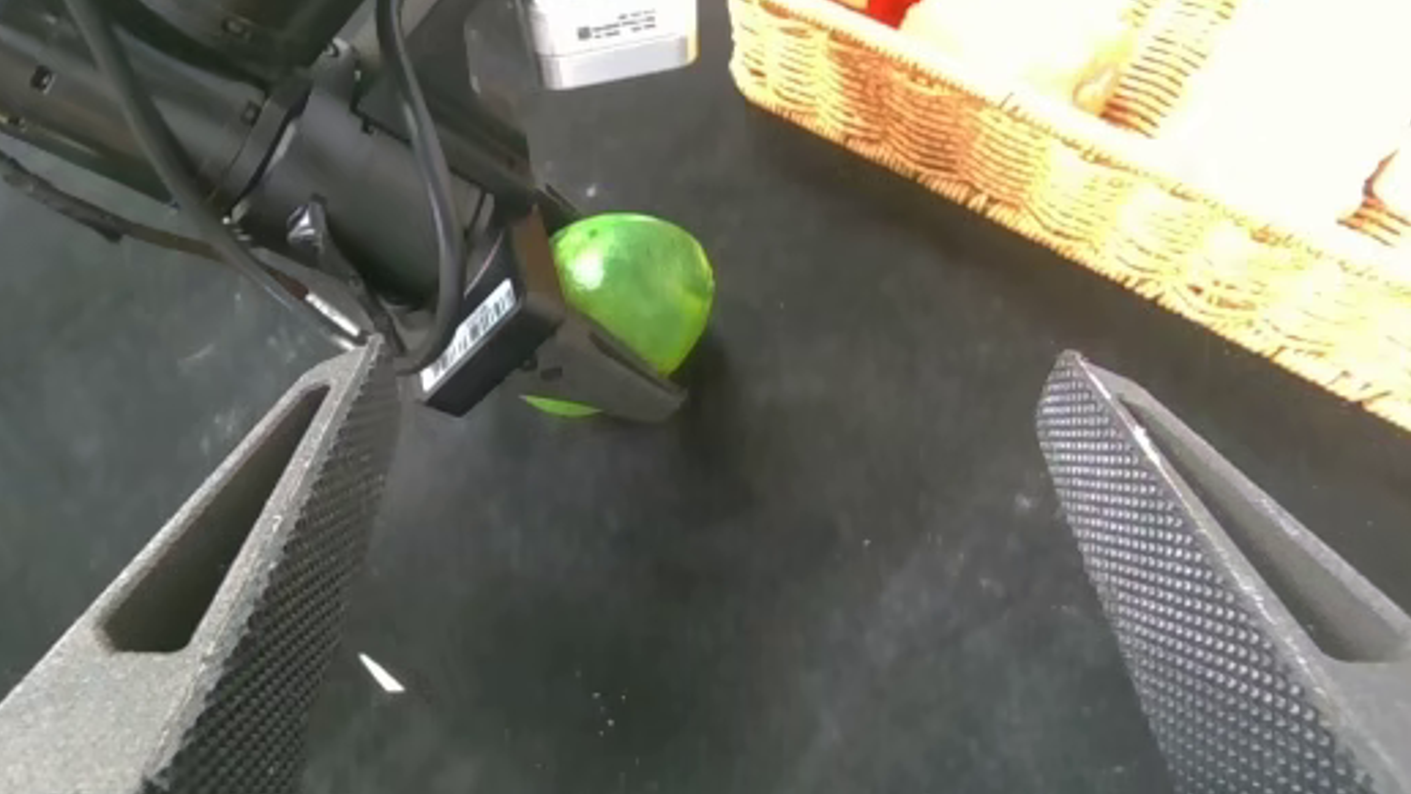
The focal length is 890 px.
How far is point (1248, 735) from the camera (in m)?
0.082
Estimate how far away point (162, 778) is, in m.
0.068
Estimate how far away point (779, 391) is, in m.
0.329
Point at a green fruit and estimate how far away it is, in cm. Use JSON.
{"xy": [637, 271], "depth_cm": 28.9}
